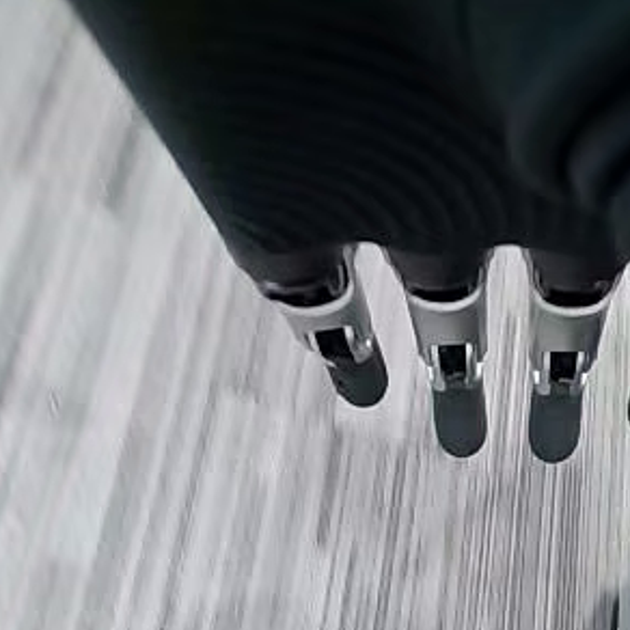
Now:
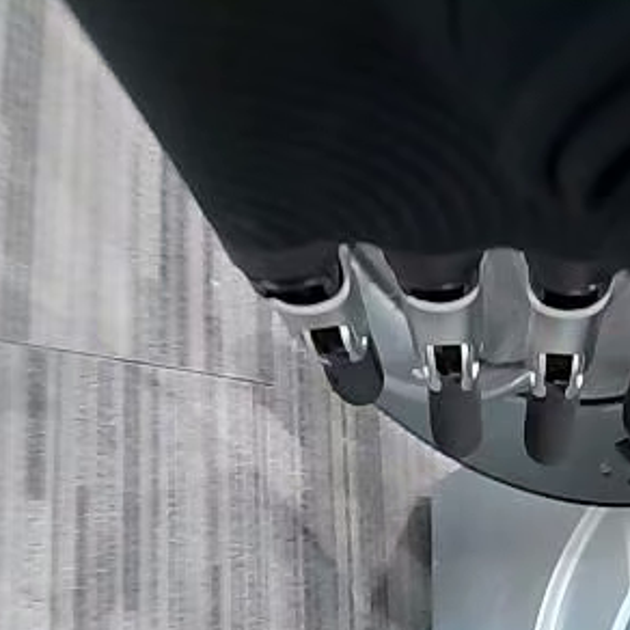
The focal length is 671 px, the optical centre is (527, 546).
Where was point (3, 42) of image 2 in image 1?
hidden
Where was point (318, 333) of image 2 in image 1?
on the gripper
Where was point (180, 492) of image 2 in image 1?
[423, 559]
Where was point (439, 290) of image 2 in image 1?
on the gripper
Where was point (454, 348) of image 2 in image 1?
on the gripper
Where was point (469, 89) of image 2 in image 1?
on the gripper
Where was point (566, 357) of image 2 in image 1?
on the gripper
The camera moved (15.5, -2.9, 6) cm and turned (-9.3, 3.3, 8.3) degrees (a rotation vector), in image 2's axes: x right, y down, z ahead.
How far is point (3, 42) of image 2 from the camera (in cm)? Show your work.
In image 1: hidden, so can't triangulate
Depth by eye ≈ 54.0 cm
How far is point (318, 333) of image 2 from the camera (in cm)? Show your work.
In image 1: it moves with the camera, so can't triangulate
Depth by eye ≈ 13.6 cm
